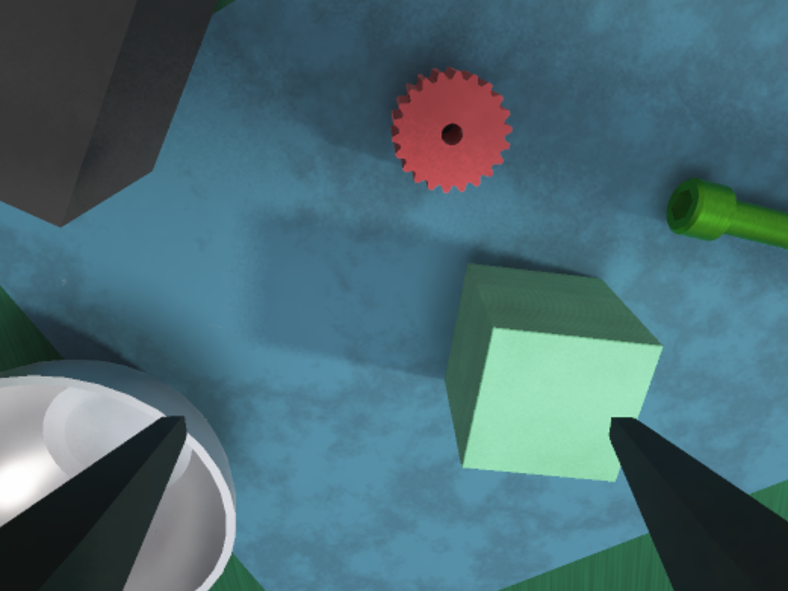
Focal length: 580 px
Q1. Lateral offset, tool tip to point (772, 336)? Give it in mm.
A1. My estimate is 140 millimeters right.

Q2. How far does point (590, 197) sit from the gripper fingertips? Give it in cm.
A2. Looks like 13.1 centimeters.

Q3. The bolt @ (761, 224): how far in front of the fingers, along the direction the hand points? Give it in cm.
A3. 10.0 centimeters ahead.

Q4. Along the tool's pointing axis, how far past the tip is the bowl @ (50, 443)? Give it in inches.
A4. Around 4.1 inches to go.

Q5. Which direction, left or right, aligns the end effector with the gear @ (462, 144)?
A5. That's right.

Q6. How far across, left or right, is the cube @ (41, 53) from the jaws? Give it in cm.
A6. Roughly 7.3 centimeters left for the cube @ (41, 53).

